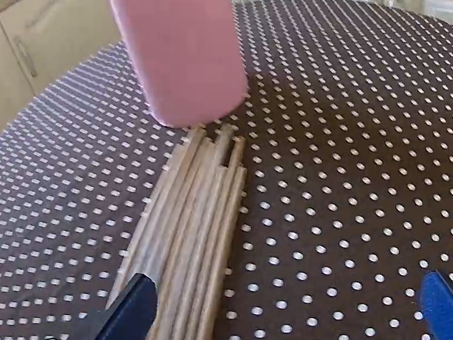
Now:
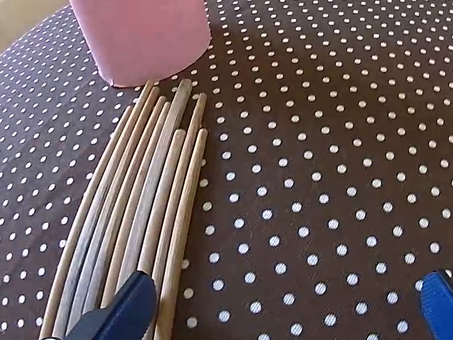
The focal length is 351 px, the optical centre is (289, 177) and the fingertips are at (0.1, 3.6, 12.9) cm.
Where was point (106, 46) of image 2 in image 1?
[161, 94]
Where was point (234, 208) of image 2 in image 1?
[267, 231]
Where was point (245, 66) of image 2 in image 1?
[276, 113]
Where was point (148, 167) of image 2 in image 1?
[196, 196]
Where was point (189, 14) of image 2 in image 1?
[231, 69]
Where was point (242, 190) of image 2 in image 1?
[274, 217]
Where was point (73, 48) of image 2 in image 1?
[124, 87]
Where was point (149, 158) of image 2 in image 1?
[197, 188]
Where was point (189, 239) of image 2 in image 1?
[231, 253]
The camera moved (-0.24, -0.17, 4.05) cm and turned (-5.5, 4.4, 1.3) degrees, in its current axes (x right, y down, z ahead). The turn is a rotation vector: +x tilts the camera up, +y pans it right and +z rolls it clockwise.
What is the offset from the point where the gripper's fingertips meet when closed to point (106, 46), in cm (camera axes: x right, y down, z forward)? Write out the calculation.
Same point in image 1: (161, 94)
Lens distortion: too large to triangulate
Depth: about 17.2 cm
Right of the camera: about -10.6 cm
Down from the camera: about -7.6 cm
From the fingertips = (right, down, depth) - fingertips = (-10.6, -7.6, 17.2) - (0.1, 3.6, 12.9) = (-10.7, -11.2, 4.3) cm
Between the fingers? no
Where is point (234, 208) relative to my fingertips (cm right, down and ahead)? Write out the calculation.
Same point in image 1: (267, 231)
Lens distortion: small
With the camera's turn undone = (267, 231) rotated by (5.5, -4.4, -1.3) degrees = (241, 198)
Disparity in y = 198 - 208 = -10 px
Pixels from centre = 198 - 177 = 21 px
Depth = (focal length * move down - pixels from centre * move ahead) / disparity = (351 * (-0.17) - 21 * 4.05) / (-10) = (-59.67 - 85.05) / (-10) = -144.72 / (-10) = 14.5 cm
Right of the camera = (x - centre x) * depth / focal length = (234 - 289) * 14.5 / 351 = -2.3 cm
Down from the camera = (y - centre y) * depth / focal length = (208 - 177) * 14.5 / 351 = 1.3 cm
From the fingertips = (right, down, depth) - fingertips = (-2.3, 1.3, 14.5) - (0.1, 3.6, 12.9) = (-2.4, -2.3, 1.6) cm
Between the fingers? no
